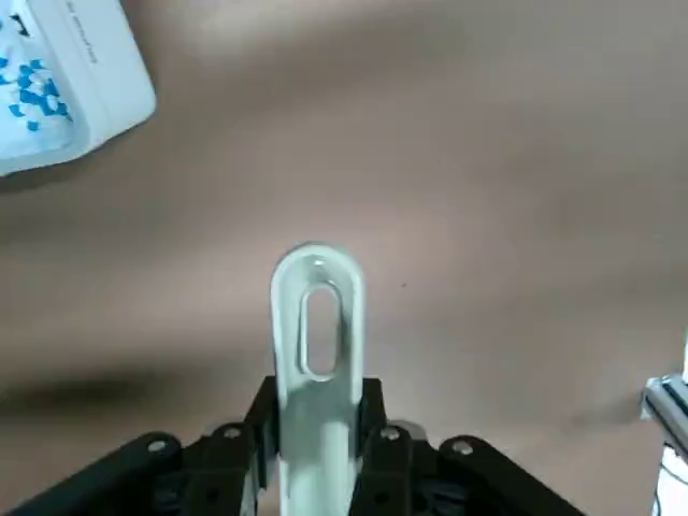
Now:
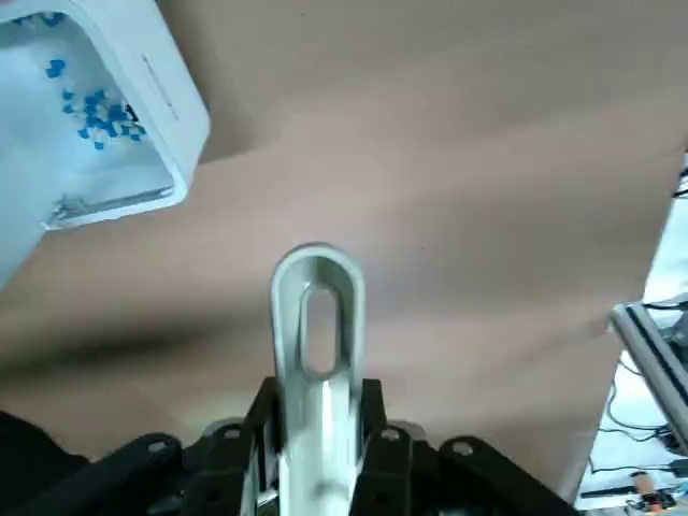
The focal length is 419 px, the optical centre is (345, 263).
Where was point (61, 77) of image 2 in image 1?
out of view
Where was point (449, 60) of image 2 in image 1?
[429, 43]
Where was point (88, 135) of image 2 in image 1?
[22, 113]
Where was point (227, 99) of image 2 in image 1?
[179, 79]
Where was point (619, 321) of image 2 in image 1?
[657, 404]
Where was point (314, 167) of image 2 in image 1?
[276, 169]
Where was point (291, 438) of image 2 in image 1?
moved
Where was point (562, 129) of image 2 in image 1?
[566, 136]
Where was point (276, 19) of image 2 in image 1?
out of view
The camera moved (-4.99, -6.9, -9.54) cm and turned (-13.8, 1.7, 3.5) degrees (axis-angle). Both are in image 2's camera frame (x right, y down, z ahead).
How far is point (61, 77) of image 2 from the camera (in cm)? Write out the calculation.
Match in image 1: out of view, so can't triangulate
Depth ≈ 37.0 cm
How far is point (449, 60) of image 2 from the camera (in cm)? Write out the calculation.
Match in image 1: (429, 43)
Lens distortion: small
Without the rotation = (429, 43) rotated by (13.8, -1.7, -3.5) degrees = (411, -111)
Disparity in y = -111 − 60 = -171 px
Pixels from centre = -111 − 263 = -374 px
Depth = (focal length × move down − pixels from centre × move ahead) / disparity = (419 × (-6.9) − (-374) × (-9.54)) / (-171) = (-2891.1 − 3567.96) / (-171) = -6459.06 / (-171) = 37.8 cm
